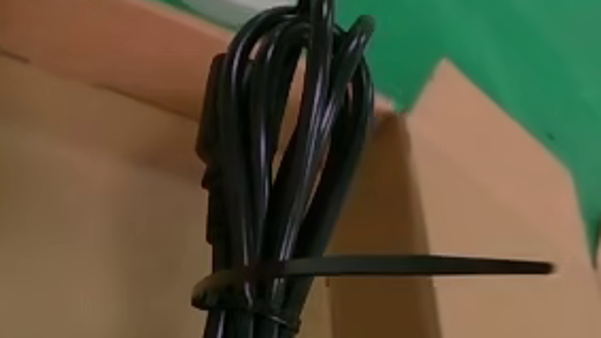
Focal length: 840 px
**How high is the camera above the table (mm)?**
254 millimeters

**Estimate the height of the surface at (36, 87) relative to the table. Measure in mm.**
0 millimeters

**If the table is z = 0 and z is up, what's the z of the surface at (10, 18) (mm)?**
19 millimeters

